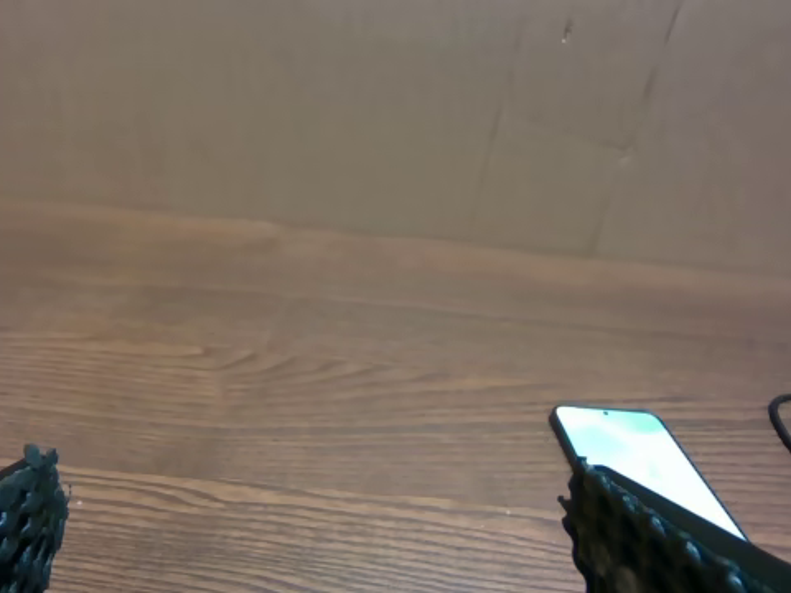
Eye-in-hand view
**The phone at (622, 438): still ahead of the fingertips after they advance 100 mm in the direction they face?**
yes

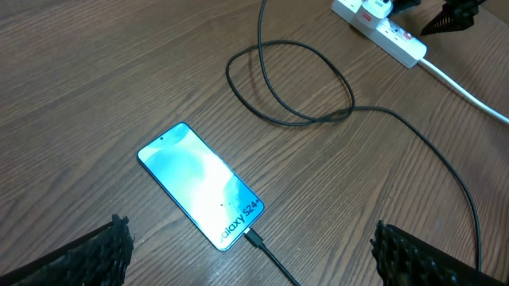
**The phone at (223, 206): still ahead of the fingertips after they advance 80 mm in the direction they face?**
yes

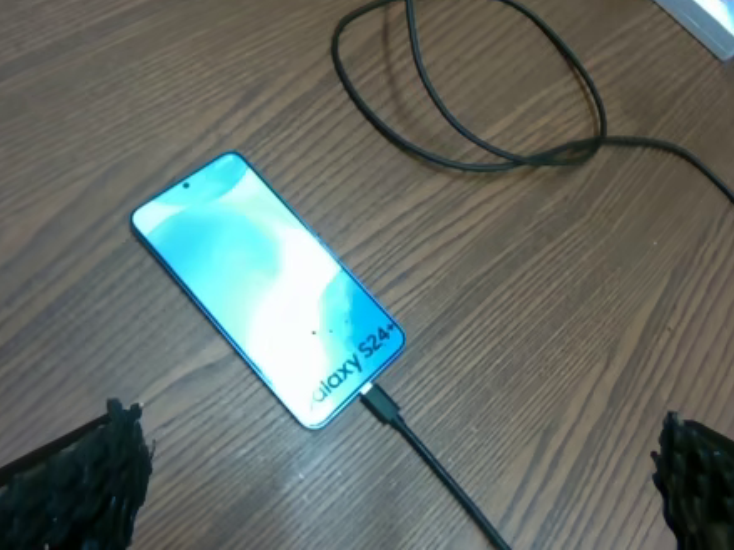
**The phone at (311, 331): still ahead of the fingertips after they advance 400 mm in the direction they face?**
no

